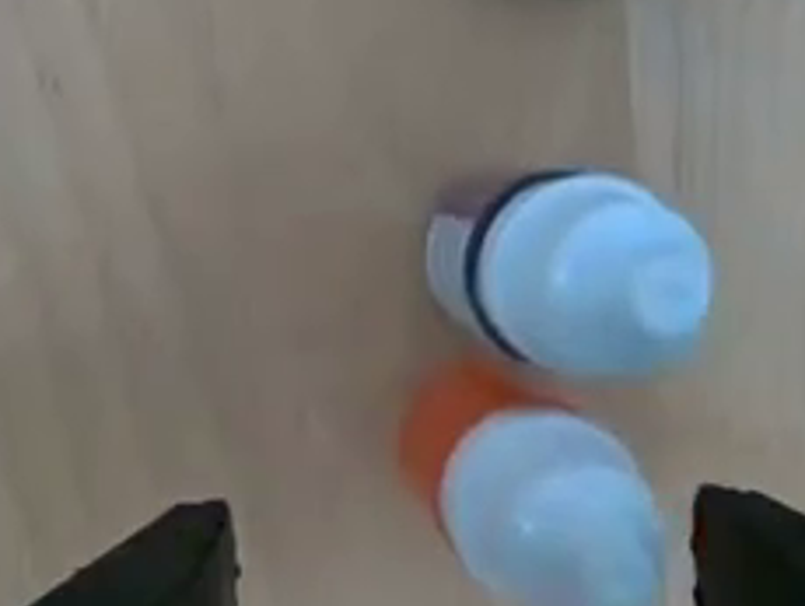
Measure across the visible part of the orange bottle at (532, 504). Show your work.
Physical size ≈ 1.6 cm
Edges: (485, 582), (584, 421)
Apparent size = √((584 − 485)² + (582 − 421)²) = 189 px
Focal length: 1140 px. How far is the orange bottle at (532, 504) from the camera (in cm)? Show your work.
Depth = focal length × physical size ÷ apparent size = 1140 × 1.6 ÷ 189 = 9.7 cm
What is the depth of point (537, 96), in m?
0.128
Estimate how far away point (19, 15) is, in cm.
11.9
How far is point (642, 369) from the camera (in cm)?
9.0
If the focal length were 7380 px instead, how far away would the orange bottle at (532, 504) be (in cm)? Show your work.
Depth = focal length × physical size ÷ apparent size = 7380 × 1.6 ÷ 189 = 62.5 cm
